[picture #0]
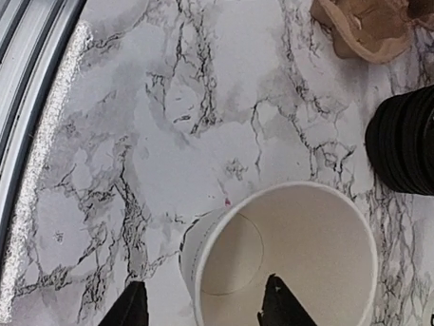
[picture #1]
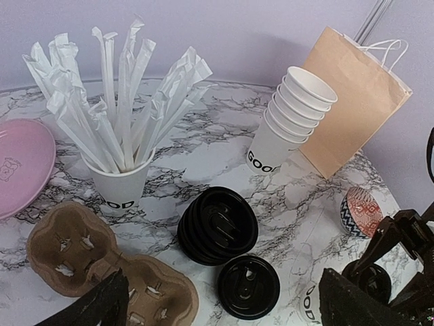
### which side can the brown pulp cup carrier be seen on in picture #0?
Right

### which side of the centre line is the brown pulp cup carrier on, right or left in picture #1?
Left

